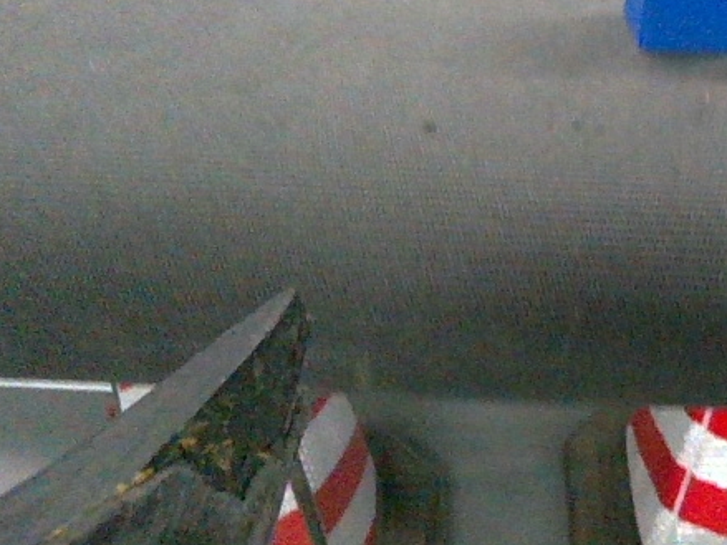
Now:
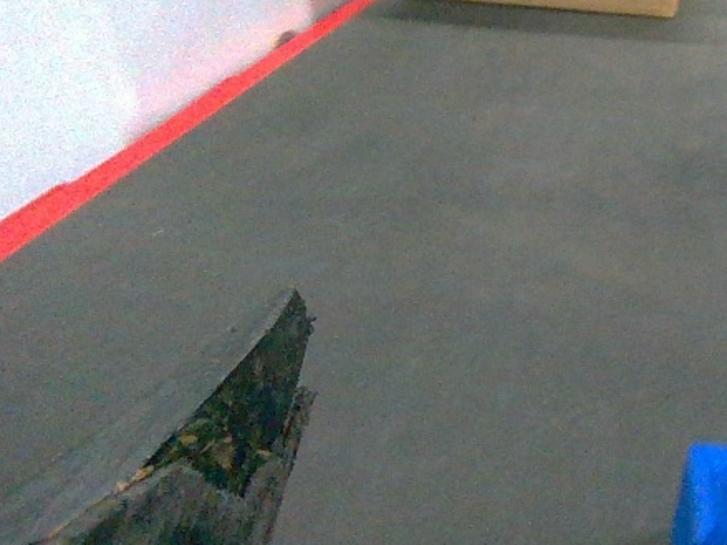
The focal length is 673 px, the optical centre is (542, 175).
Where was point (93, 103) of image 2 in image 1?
out of view
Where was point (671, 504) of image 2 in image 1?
[612, 1]
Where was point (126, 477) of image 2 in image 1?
on the gripper
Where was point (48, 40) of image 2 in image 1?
out of view
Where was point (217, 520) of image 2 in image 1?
on the gripper
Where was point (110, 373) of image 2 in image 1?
out of view
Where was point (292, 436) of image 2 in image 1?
on the gripper
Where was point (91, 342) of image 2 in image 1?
out of view
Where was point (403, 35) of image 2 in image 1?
out of view
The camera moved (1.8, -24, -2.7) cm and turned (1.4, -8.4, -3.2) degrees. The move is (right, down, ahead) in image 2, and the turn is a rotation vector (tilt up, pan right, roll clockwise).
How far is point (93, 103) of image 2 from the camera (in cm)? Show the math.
Same point in image 1: out of view, so can't triangulate
Estimated depth: about 65.0 cm
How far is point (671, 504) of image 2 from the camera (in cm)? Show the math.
Same point in image 1: (612, 1)
Lens distortion: small
Corrected for the turn = (612, 1) rotated by (-1.4, 8.4, 3.2) degrees = (723, 21)
Shift in y = 21 - 504 = -483 px
Pixels from centre = 21 - 175 = -154 px
Depth = (focal length * move down - pixels from centre * move ahead) / shift = (673 * (-24) - (-154) * (-2.7)) / (-483) = (-16152 - 415.8) / (-483) = -16567.8 / (-483) = 34.3 cm
